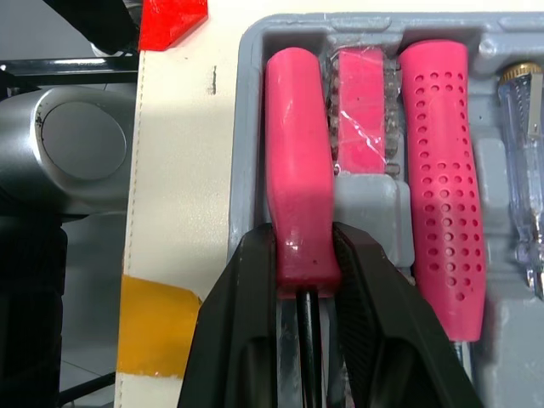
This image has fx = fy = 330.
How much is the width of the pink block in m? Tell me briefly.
0.016 m wide.
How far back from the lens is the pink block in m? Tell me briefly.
0.109 m or so.
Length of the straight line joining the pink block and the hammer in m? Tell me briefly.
Roughly 0.029 m in a straight line.
